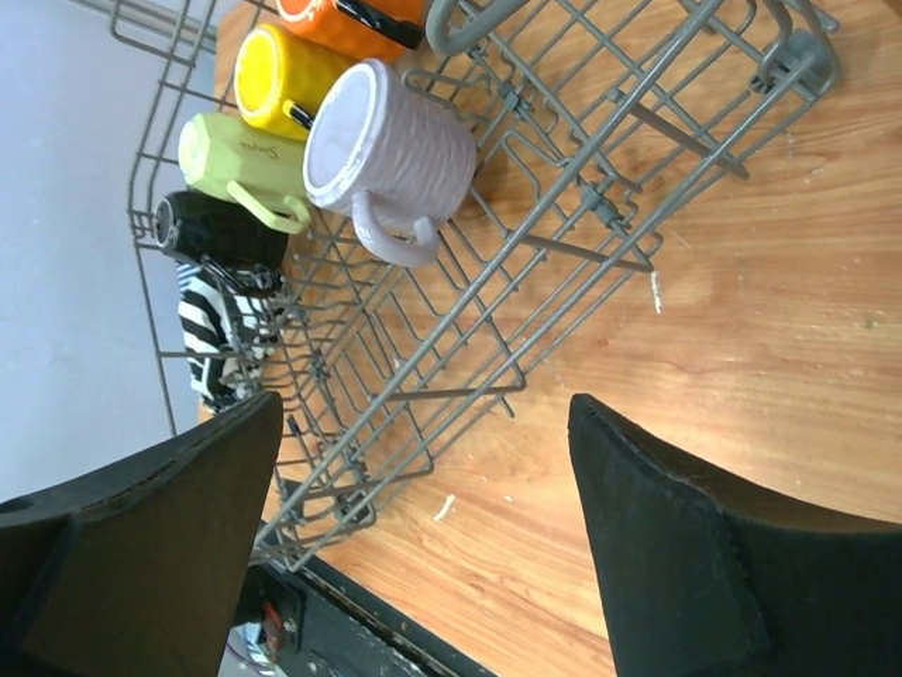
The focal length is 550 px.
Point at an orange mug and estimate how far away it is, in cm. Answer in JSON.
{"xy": [364, 28], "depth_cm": 41.8}
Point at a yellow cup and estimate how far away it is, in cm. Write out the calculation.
Location: (283, 71)
Edges: (263, 129), (302, 41)
Span in the image = sqrt((302 - 263)^2 + (129 - 41)^2) = 96 px
Physical span ≈ 7.6 cm
Depth = focal length * physical span / span in the image = 550 * 7.6 / 96 = 43.5 cm
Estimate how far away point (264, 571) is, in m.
0.645
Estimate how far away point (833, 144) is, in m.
0.272
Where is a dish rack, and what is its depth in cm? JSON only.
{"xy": [602, 134], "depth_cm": 18.6}
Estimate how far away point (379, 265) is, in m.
0.519
